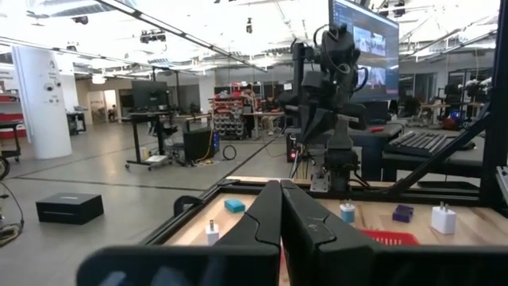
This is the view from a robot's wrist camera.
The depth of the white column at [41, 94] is 4.38 metres.
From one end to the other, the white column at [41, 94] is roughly 1.89 metres.
